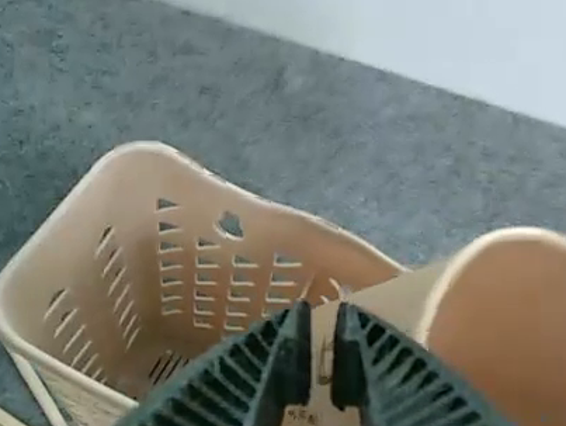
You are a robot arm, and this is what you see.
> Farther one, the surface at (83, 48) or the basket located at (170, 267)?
The surface at (83, 48).
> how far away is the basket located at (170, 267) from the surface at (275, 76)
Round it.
22 cm.
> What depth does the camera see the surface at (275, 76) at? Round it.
45 cm.
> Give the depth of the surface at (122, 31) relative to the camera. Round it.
45 cm.
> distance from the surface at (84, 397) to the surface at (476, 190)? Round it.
30 cm.
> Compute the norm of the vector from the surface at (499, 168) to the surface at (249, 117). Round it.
18 cm.
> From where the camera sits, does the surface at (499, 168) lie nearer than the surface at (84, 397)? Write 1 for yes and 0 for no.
0
